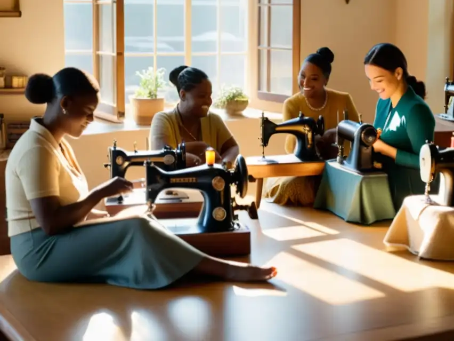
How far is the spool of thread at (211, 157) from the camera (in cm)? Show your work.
Opposite edges: (210, 146), (210, 165)
Physical size: about 7.5 cm
Size in the image = 165 - 146 = 19 px
Focal length: about 790 px
Depth = focal length * physical size / size in the image = 790 * 7.5 / 19 = 311.8 cm
